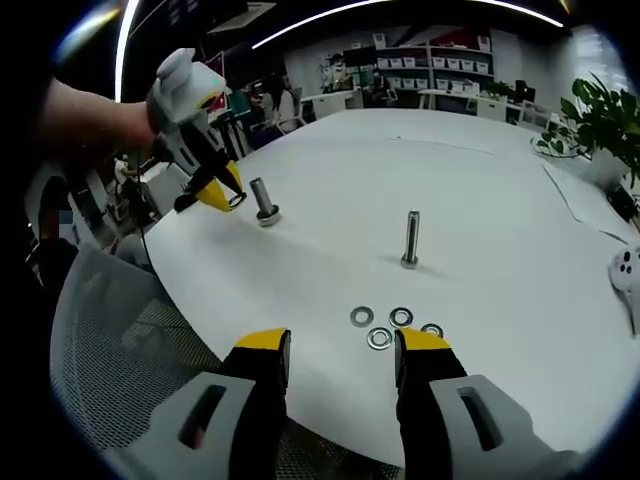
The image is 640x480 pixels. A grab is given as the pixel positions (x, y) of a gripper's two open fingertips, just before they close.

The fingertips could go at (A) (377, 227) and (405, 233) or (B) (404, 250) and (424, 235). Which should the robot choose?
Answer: B

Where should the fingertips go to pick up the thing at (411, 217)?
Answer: [[397, 236], [426, 243]]

